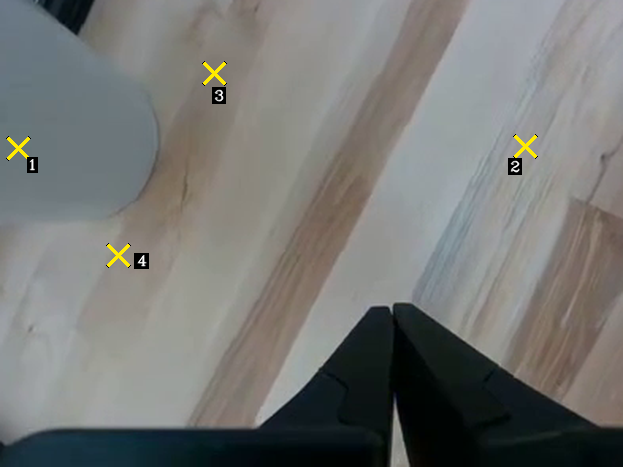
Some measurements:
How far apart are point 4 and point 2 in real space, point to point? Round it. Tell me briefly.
Estimated: 24 centimeters.

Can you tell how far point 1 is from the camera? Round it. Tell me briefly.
21 centimeters or so.

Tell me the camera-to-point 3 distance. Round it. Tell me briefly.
It's about 31 centimeters away.

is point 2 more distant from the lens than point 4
No.

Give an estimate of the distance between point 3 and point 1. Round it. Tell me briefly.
Close to 13 centimeters.

